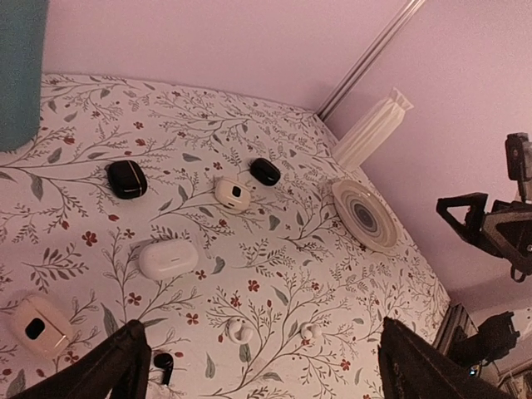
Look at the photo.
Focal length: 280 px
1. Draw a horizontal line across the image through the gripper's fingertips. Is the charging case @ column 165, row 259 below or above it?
Above.
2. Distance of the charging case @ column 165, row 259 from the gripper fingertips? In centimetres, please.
20.1 centimetres.
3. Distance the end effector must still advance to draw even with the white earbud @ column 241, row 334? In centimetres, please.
12.5 centimetres.
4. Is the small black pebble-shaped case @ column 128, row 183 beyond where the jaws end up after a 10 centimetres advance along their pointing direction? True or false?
True.
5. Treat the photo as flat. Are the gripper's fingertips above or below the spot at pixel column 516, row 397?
Above.
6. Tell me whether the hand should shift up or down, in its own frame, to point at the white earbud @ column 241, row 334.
Down.
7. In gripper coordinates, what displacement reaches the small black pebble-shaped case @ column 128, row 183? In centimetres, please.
Left by 15.7 centimetres, then down by 3.0 centimetres, then forward by 21.6 centimetres.
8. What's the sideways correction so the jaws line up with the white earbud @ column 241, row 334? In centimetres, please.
Left by 2.4 centimetres.
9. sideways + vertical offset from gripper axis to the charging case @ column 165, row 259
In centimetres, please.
Left by 10.0 centimetres, then down by 8.6 centimetres.
